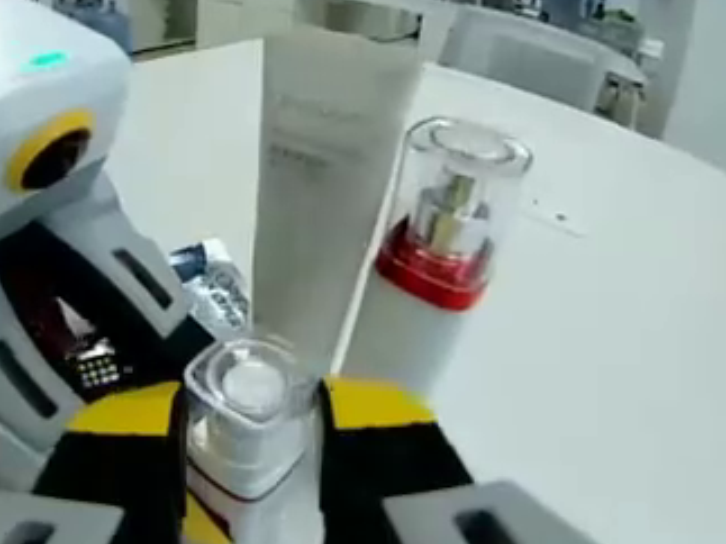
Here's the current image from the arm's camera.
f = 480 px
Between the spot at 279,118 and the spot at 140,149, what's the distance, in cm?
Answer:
approx 35.8 cm
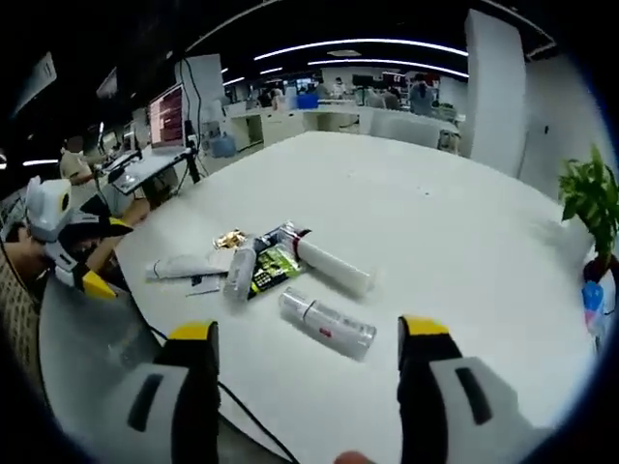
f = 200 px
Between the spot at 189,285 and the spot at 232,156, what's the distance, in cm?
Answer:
approx 363.4 cm
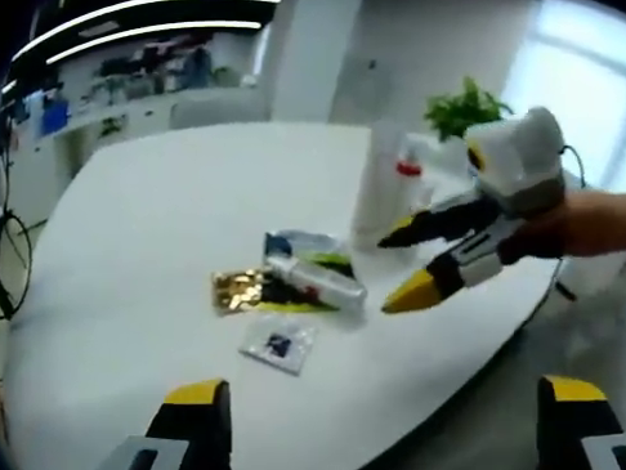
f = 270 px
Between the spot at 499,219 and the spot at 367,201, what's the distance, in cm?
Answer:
approx 19.5 cm
